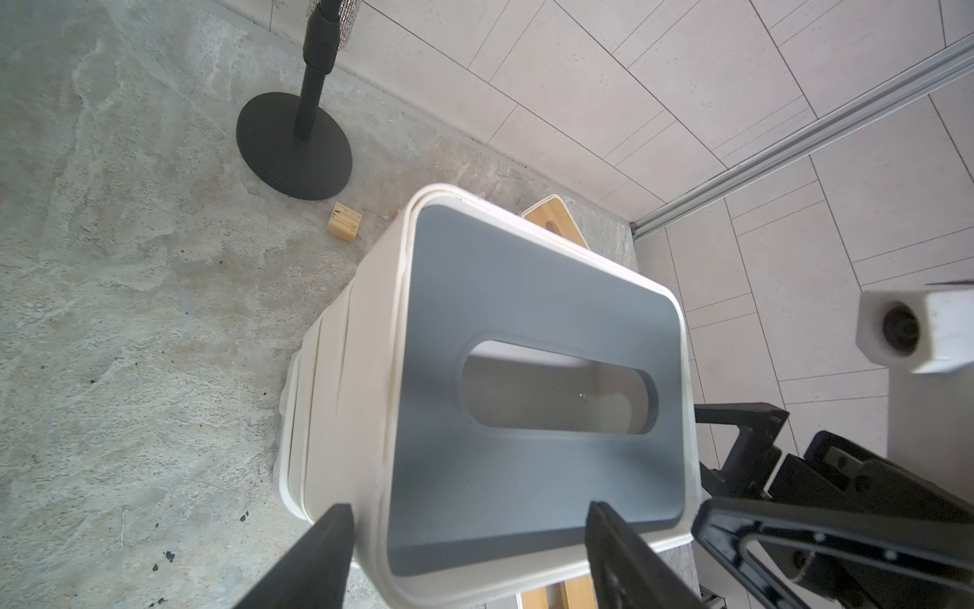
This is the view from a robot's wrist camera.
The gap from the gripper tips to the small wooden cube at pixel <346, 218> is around 0.344 metres.
